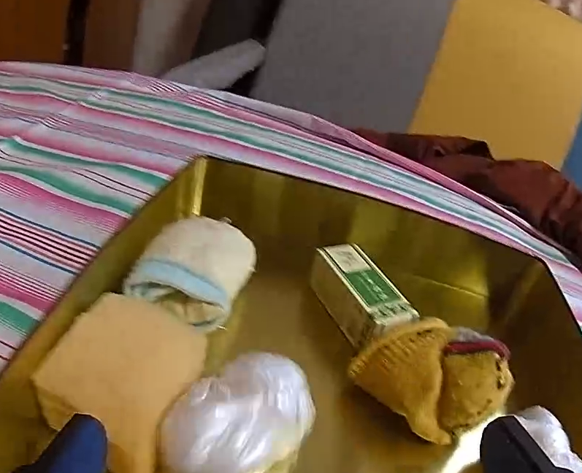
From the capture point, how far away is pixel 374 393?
0.701 feet

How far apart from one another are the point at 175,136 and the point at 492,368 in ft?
1.241

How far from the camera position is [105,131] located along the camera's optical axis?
1.414 feet

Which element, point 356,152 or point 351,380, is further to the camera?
point 356,152

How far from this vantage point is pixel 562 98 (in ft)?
2.930

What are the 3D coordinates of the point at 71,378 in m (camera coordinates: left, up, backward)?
(0.086, -0.053, -0.154)

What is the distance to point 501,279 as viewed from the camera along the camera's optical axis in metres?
0.325

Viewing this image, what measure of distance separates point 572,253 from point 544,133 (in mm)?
588

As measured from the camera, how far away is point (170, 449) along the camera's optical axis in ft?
0.494

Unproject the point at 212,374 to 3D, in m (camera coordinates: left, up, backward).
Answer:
(0.041, -0.070, -0.220)

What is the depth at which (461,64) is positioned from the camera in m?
0.922

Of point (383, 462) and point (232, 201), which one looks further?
point (232, 201)

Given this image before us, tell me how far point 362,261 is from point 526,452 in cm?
20.2

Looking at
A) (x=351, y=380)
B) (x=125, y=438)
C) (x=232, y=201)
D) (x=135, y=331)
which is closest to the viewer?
(x=125, y=438)

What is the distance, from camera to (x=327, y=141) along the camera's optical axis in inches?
21.12

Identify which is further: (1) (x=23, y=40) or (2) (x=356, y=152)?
(1) (x=23, y=40)

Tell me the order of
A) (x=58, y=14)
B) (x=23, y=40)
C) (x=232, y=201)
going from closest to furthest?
(x=232, y=201) → (x=23, y=40) → (x=58, y=14)

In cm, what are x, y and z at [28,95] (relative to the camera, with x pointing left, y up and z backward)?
(32.6, 18.5, -47.6)

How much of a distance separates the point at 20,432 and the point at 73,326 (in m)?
0.052

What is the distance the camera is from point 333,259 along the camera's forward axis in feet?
0.913

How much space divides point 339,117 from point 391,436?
893 mm

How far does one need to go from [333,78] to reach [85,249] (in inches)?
32.97

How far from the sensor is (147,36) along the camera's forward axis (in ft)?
4.351
